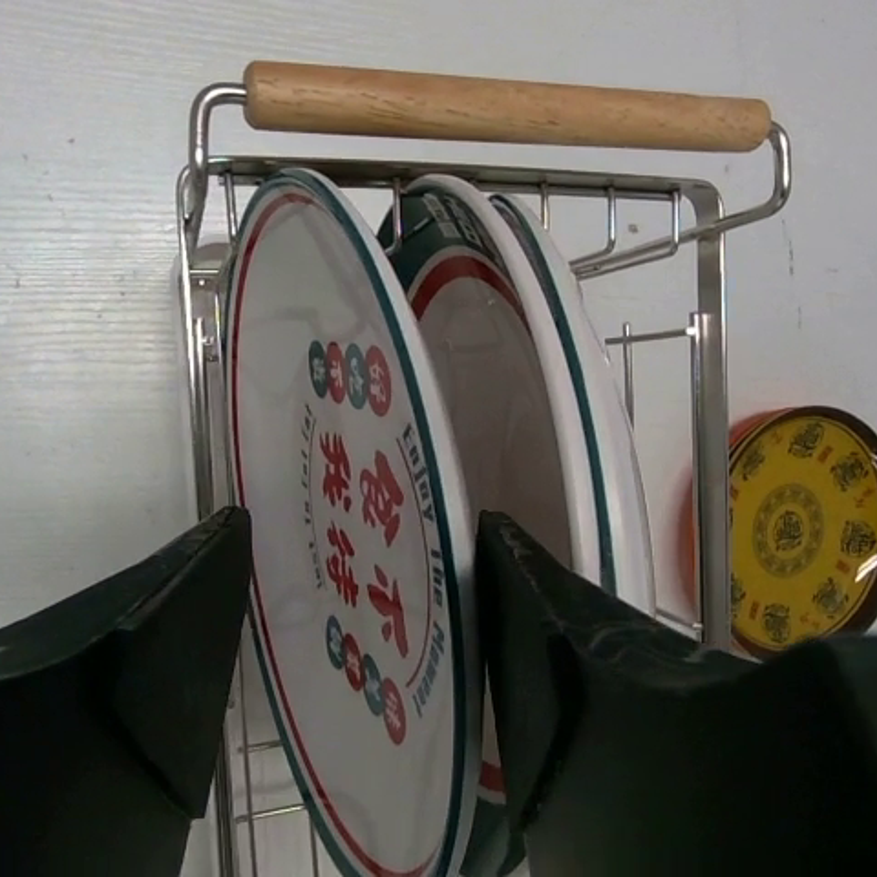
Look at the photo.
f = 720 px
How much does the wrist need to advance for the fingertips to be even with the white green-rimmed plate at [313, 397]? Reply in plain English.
0.068 m ahead.

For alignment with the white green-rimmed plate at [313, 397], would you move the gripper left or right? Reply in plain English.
Left, judging by the image.

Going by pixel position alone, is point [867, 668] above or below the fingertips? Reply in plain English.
In the picture, point [867, 668] is below the fingertips.

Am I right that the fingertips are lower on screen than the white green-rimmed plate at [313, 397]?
Yes.

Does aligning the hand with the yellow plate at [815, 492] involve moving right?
yes

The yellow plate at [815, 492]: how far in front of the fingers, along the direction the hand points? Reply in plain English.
Estimated 0.167 m.

